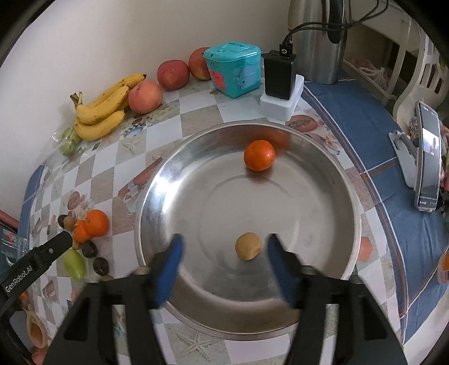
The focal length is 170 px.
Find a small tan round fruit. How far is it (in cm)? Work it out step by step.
Location: (248, 246)
Endpoints: (236, 251), (261, 241)
Span in pixels = sqrt((261 - 236)^2 + (251 - 241)^2) = 27 px
True span: about 2.5 cm
Depth = focal length * true span / span in pixels = 170 * 2.5 / 27 = 15.7 cm
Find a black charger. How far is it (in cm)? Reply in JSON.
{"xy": [279, 73], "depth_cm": 17.2}
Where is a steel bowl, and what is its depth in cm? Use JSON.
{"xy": [322, 196], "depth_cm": 17.0}
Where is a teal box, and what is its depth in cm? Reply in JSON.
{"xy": [233, 68], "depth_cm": 21.4}
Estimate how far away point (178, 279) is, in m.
0.161
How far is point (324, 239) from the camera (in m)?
0.154
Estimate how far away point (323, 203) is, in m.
0.168
